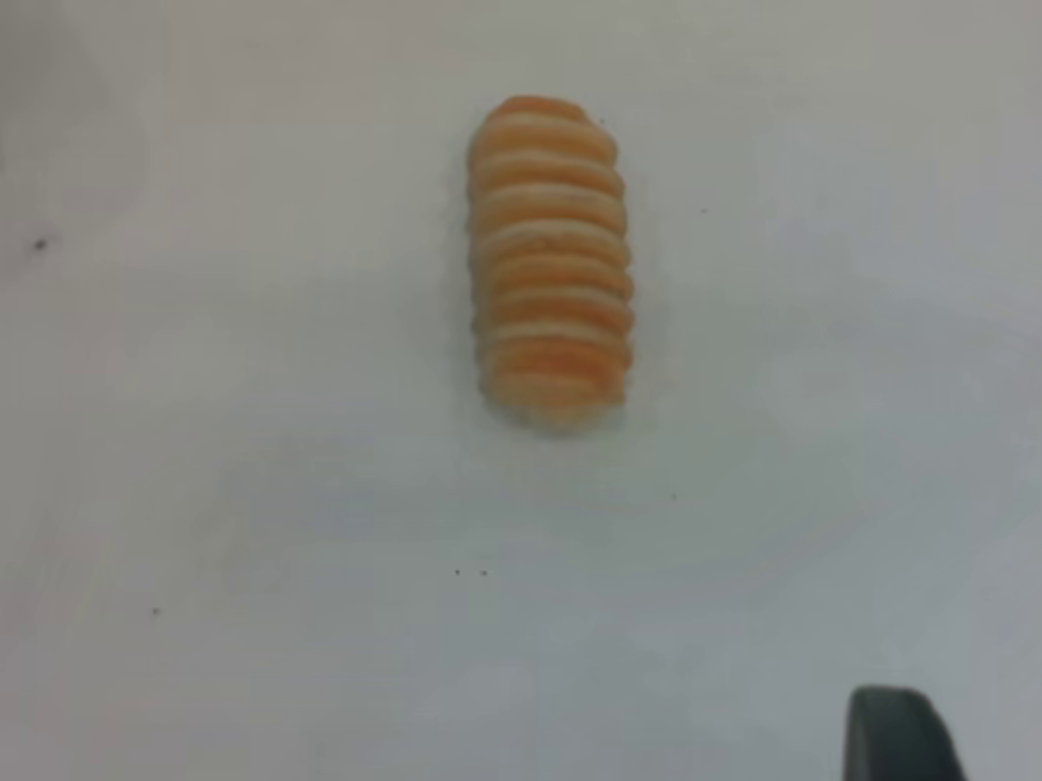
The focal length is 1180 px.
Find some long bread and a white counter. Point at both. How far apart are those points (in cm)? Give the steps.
Long bread: pixel (556, 273), depth ≈ 45.6 cm
White counter: pixel (935, 351), depth ≈ 50.0 cm
Offset across the image ≈ 16.0 cm
Depth offset = 50.0 - 45.6 = 4.4 cm
Distance = √(offset across the image² + depth offset²) = √(16.0² + 4.4²) = 16.6 cm
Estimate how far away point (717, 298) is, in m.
0.505
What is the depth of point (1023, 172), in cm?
54.4
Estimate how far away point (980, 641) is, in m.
0.446
